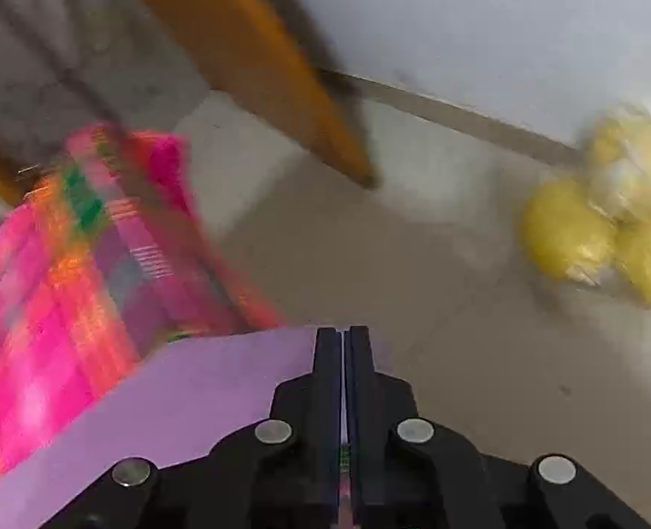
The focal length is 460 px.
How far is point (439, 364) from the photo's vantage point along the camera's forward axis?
830mm

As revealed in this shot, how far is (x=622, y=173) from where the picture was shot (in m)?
0.529

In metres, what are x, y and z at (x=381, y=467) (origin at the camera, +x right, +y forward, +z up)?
(0.010, 0.079, -0.038)

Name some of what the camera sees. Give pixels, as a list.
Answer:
- purple garment [197,390]

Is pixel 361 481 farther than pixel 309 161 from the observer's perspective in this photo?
No

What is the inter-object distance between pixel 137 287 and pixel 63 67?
161.6cm

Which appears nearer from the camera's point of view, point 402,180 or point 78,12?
point 402,180

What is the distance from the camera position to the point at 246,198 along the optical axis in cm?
132.1

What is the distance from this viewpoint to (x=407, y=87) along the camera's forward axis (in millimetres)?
1096

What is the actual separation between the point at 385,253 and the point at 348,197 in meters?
0.207

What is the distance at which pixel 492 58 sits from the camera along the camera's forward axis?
76.2 cm

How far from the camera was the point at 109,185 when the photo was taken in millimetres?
303

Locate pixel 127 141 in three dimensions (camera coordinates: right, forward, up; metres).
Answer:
(-0.201, 0.414, 0.120)

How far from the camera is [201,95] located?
1.800 meters

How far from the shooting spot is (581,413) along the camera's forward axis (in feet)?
2.164

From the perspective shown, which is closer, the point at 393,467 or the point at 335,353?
the point at 393,467

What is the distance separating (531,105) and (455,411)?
60.6cm

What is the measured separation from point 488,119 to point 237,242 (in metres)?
0.736
